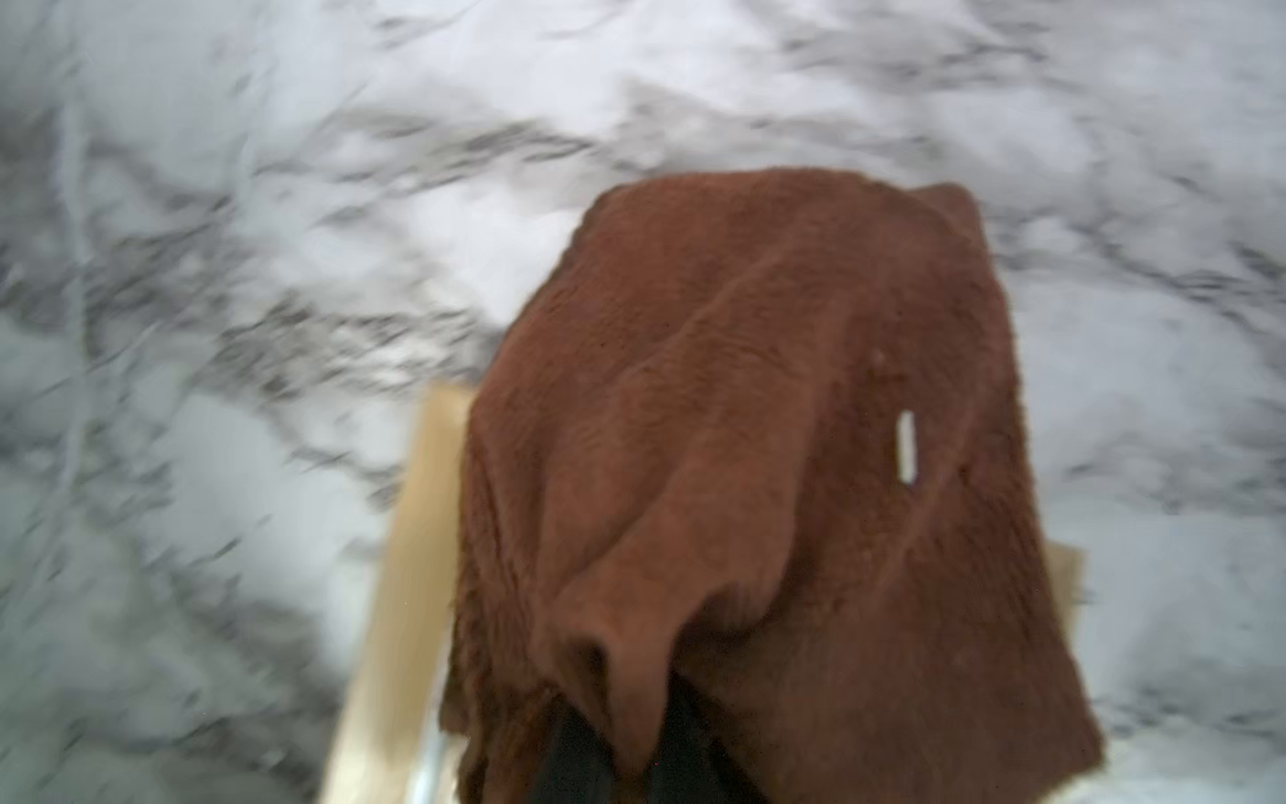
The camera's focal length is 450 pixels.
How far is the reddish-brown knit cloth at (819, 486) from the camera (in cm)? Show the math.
True size ≈ 12.4 cm
Opposite edges: (463, 486), (1031, 486)
Apparent size = 1031 - 463 = 568 px
Distance = focal length * true size / apparent size = 450 * 12.4 / 568 = 9.8 cm
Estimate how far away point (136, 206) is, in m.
0.117
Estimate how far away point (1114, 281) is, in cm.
11.4
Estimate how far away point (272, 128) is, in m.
0.118
